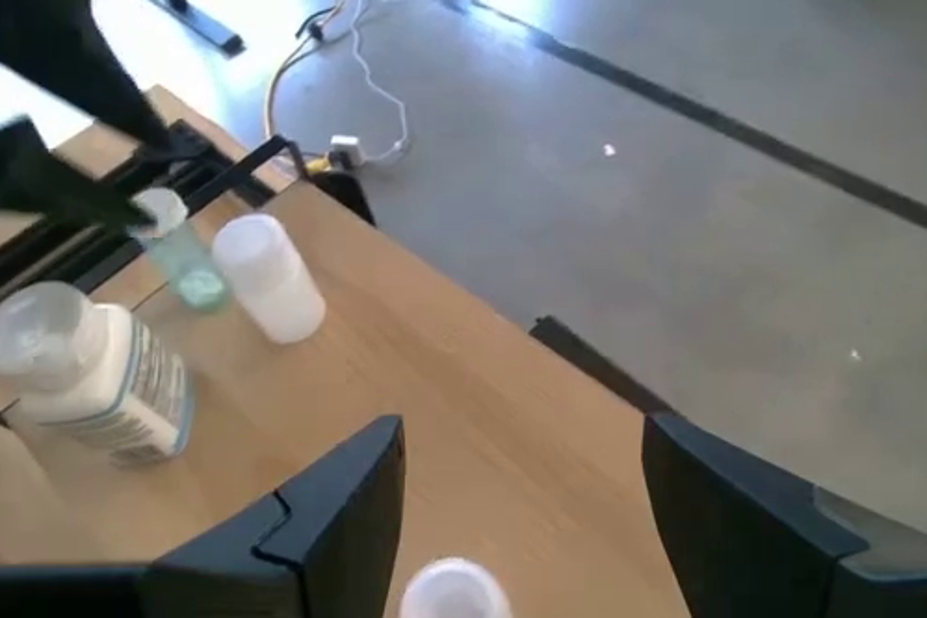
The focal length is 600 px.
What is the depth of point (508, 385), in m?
0.278
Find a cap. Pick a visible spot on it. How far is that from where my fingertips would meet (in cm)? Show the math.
Where the fingertips would meet: pixel (534, 438), depth ≈ 10.9 cm
Cap: pixel (454, 609), depth ≈ 17.7 cm
Ahead = object depth − fingertip depth = 17.7 − 10.9 = 6.8 cm
Right of the fingertips ≈ -1.7 cm
Down from the fingertips ≈ 6.2 cm
Straight-line distance = √(ahead² + right² + down²) = √(6.8² + (-1.7)² + 6.2²) = 9.4 cm
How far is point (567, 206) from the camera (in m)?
1.614
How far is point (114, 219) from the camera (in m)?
0.259
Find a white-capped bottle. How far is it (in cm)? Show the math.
Position in the image: (103, 381)
Edge pixels: (60, 431), (122, 308)
Size in the image = √((122 − 60)² + (431 − 308)²) = 138 px
Actual size ≈ 5.2 cm
Distance from the camera = focal length × actual size / size in the image = 600 × 5.2 / 138 = 22.6 cm
